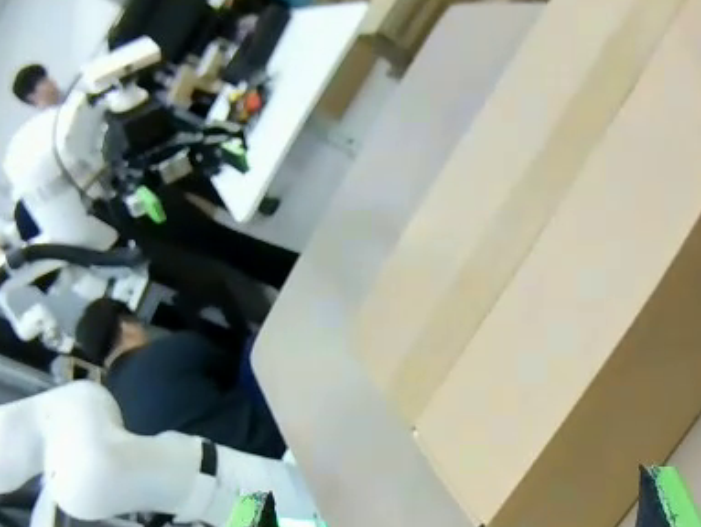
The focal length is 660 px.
In camera coordinates, the spot at pixel <202, 264> has a depth of 108 inches.
In camera coordinates, the box at <634, 238> has a depth of 13 inches.
In camera coordinates, the spot at pixel <418, 17> has a depth of 83 inches.
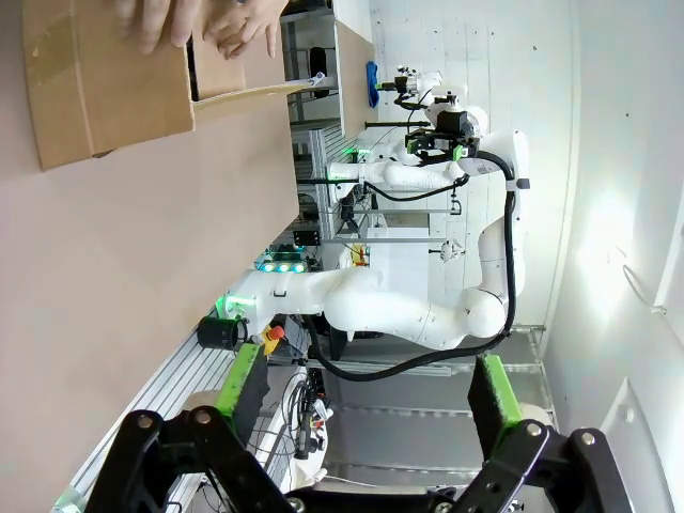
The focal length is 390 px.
In camera coordinates, the box at <108, 87> has a depth of 11 inches.
In camera coordinates, the spot at pixel <580, 67> has a depth of 105 inches.
In camera coordinates, the spot at pixel <595, 451> has a depth of 3 inches.
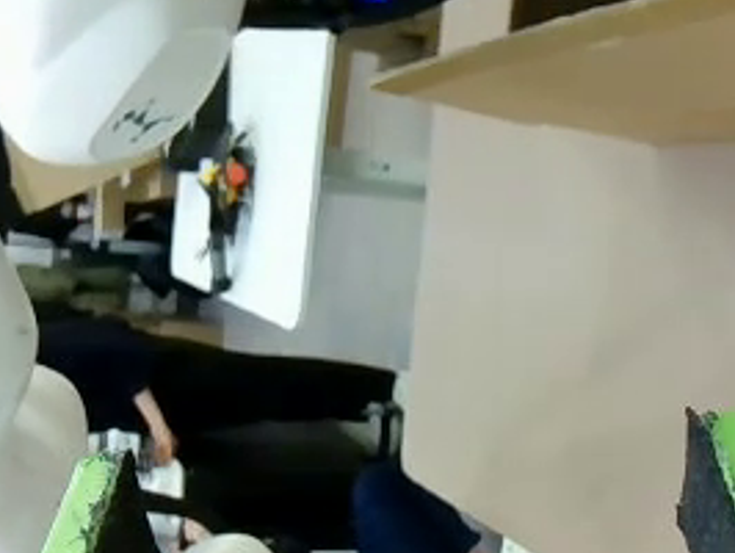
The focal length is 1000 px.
In camera coordinates, the spot at pixel <111, 416> has a depth of 112 inches.
In camera coordinates, the spot at pixel <167, 64> has a depth of 14 inches.
In camera coordinates, the spot at pixel <382, 523> has a depth of 90 inches.
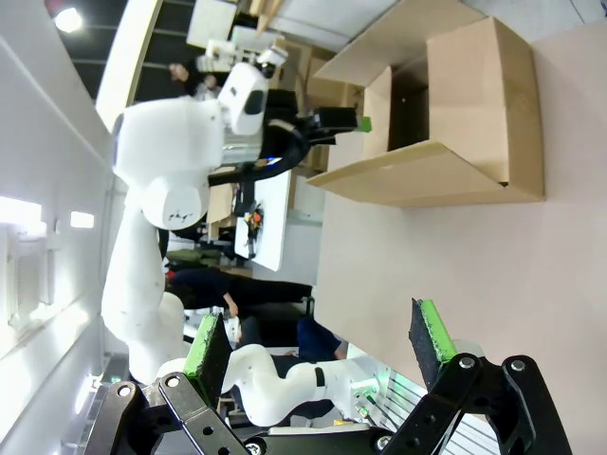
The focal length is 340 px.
In camera coordinates, the box at <465, 105> has a depth of 16 inches.
In camera coordinates, the spot at pixel <528, 307> has a depth of 16 inches.
In camera coordinates, the spot at pixel <77, 304> has a depth of 134 inches.
